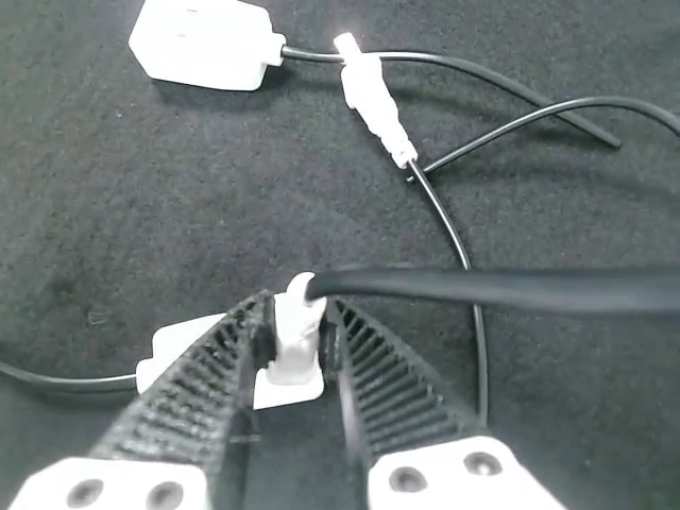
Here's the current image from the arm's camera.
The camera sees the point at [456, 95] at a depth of 18 cm.
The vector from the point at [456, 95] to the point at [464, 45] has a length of 2 cm.
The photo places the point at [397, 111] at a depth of 18 cm.
